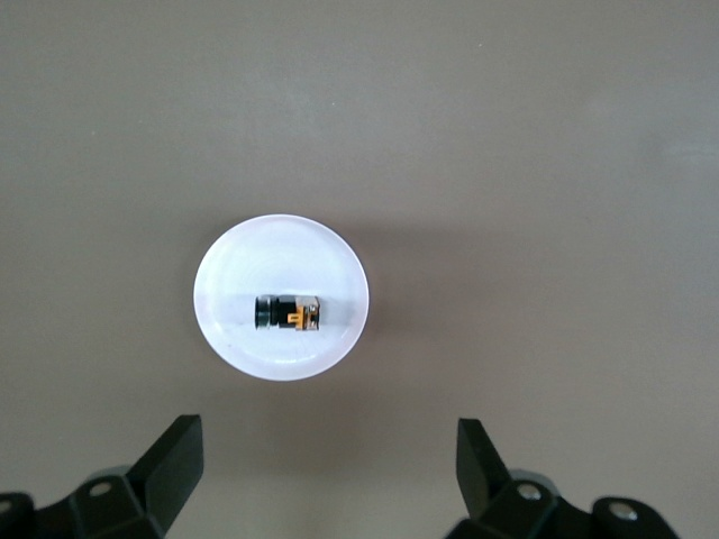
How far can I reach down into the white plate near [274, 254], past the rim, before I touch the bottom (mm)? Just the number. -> 15
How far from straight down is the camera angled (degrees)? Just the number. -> 13
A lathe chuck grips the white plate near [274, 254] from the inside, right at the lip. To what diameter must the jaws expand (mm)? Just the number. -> 175
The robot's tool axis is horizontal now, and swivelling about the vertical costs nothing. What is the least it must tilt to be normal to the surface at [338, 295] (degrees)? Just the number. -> 87
